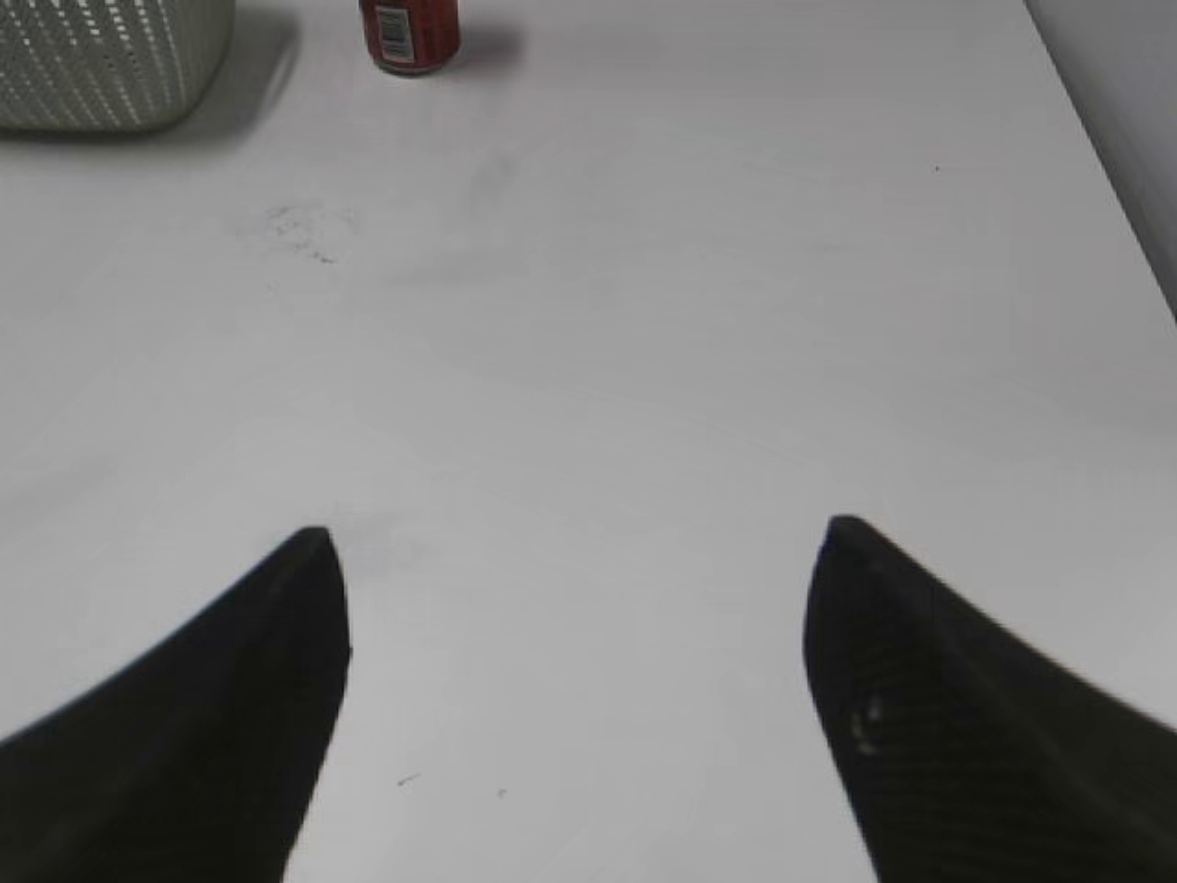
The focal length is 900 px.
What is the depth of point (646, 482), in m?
0.36
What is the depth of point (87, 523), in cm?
34.6
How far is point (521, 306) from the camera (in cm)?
41.6
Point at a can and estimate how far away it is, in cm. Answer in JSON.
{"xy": [411, 35], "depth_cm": 49.8}
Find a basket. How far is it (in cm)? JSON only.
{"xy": [87, 65], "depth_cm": 43.8}
